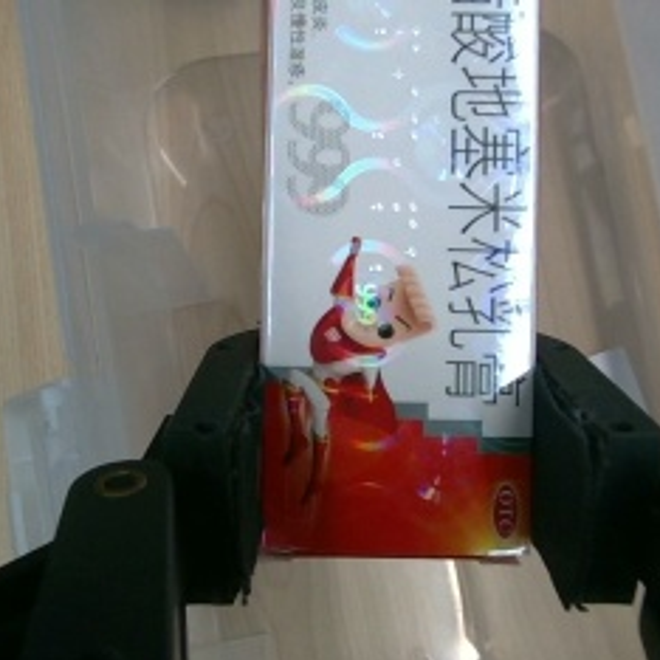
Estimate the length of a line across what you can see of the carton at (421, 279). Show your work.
True size: about 3.9 cm
Edge pixels: (264, 278), (534, 280)
Size in the image = sqrt((534 - 264)^2 + (280 - 278)^2) = 270 px
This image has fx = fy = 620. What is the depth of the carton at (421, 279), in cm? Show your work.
Depth = focal length * true size / size in the image = 620 * 3.9 / 270 = 9.0 cm
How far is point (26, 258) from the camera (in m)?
0.223
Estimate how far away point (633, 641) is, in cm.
22.7
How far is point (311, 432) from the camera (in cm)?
8.9
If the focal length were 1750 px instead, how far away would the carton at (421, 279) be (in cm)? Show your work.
Depth = focal length * true size / size in the image = 1750 * 3.9 / 270 = 25.3 cm
